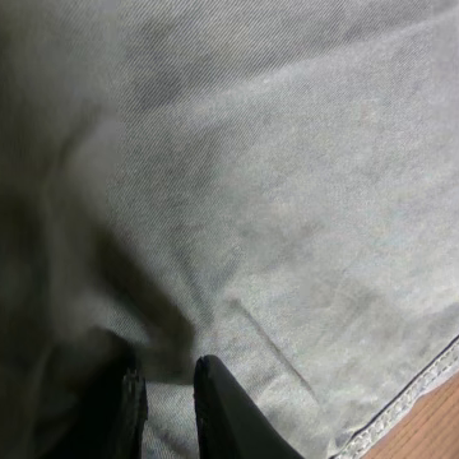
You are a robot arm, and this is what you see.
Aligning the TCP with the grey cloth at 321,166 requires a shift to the right.
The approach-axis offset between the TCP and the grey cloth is 0.032m.
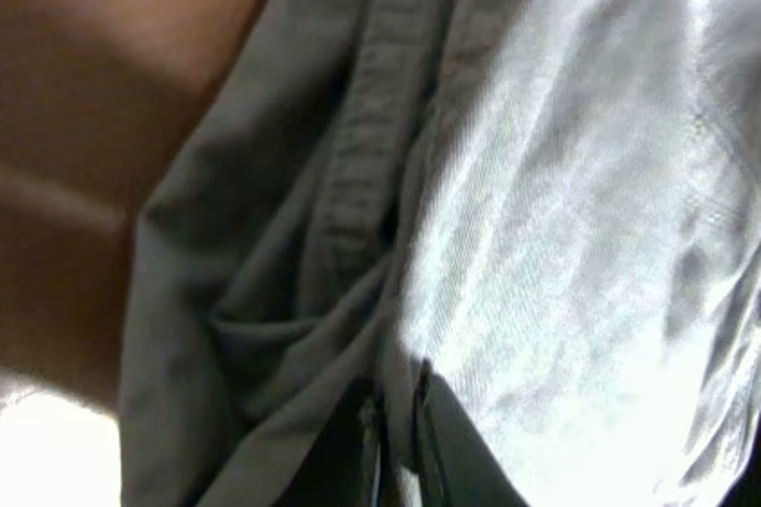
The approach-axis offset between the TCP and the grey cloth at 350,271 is 0.028m.
